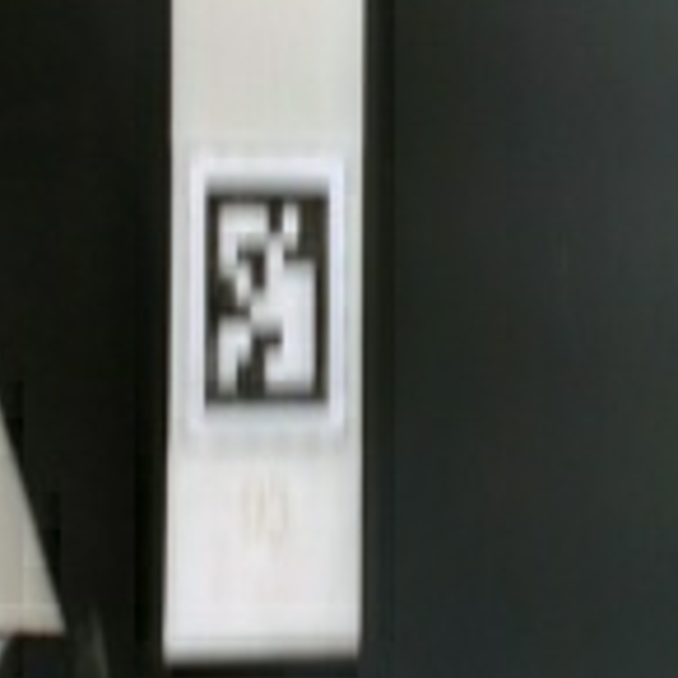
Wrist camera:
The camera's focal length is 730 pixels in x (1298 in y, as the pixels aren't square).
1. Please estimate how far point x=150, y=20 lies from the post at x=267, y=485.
Around 6.3 centimeters.
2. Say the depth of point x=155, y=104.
Around 14.7 centimeters.
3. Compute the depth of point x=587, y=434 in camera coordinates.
Around 14.9 centimeters.
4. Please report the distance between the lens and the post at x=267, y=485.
Around 11.7 centimeters.
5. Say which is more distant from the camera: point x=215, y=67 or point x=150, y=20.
Point x=150, y=20.
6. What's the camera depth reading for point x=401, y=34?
Around 14.8 centimeters.
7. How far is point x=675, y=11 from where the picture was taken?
Around 14.9 centimeters.
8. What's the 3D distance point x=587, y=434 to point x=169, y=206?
Around 8.8 centimeters.
